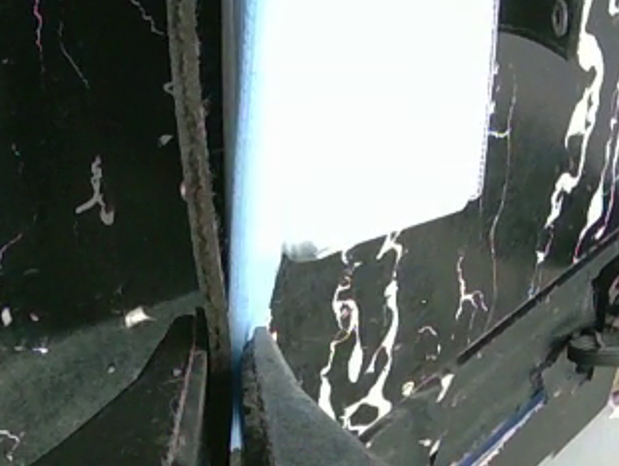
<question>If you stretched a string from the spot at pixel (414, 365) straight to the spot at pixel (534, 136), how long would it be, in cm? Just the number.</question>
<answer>9.5</answer>
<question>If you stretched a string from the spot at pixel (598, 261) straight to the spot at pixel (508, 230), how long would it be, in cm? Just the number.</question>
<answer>11.3</answer>
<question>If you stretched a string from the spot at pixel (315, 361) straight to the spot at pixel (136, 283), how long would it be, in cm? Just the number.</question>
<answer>8.3</answer>
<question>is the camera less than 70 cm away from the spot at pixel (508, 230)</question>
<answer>Yes.</answer>
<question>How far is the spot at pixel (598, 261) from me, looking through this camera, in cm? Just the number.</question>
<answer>39.9</answer>
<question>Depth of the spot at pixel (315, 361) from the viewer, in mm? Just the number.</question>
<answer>243</answer>
